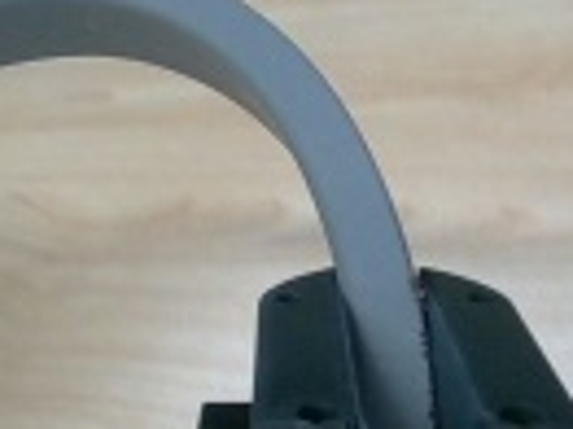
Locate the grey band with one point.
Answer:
(80, 2)

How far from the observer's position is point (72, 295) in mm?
358

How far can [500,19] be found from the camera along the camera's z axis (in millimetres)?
356

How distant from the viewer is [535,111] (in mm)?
319

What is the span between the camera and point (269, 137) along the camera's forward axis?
0.368m

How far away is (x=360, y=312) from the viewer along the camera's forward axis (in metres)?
0.096

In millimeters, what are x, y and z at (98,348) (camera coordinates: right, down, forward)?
(-67, 48, 334)

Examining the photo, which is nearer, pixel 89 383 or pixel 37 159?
pixel 89 383

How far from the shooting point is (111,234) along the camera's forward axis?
37.1cm

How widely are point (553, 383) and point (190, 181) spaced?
0.298 meters

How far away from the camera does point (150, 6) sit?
0.149 metres

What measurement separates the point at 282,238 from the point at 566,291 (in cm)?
10.2

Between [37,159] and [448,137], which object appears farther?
[37,159]

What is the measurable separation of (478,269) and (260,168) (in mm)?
103

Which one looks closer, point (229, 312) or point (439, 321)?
point (439, 321)

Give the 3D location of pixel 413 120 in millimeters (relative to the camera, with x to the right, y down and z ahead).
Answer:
(45, -32, 340)

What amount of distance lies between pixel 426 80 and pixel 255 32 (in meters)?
0.226

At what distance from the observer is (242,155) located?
36.8 cm
